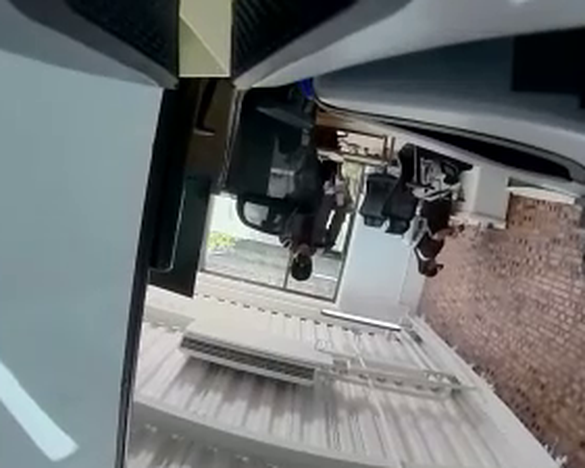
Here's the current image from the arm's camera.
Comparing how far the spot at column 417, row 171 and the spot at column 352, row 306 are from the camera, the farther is the spot at column 352, row 306.
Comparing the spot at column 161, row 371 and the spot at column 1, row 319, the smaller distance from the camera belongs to the spot at column 1, row 319.
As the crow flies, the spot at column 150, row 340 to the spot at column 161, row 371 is 0.61 m.
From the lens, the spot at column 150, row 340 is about 3.15 m away.
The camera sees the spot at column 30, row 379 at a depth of 0.14 m.
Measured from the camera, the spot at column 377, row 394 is 3.33 m away.
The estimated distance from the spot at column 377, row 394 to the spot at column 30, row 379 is 3.77 m.
